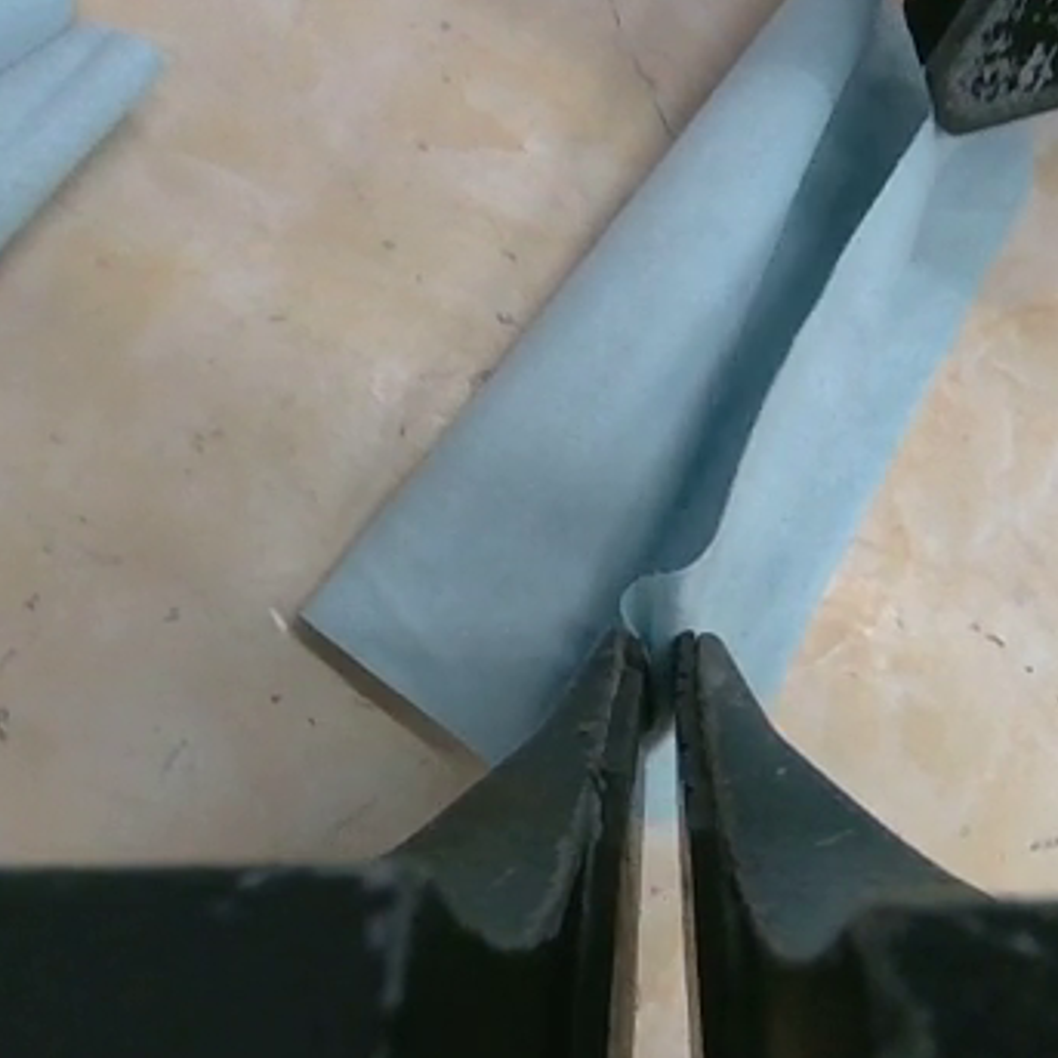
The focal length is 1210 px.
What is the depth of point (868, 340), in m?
0.187
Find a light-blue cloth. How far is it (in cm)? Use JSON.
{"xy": [670, 461], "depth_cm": 16.8}
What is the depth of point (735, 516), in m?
0.166
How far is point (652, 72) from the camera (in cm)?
18.8
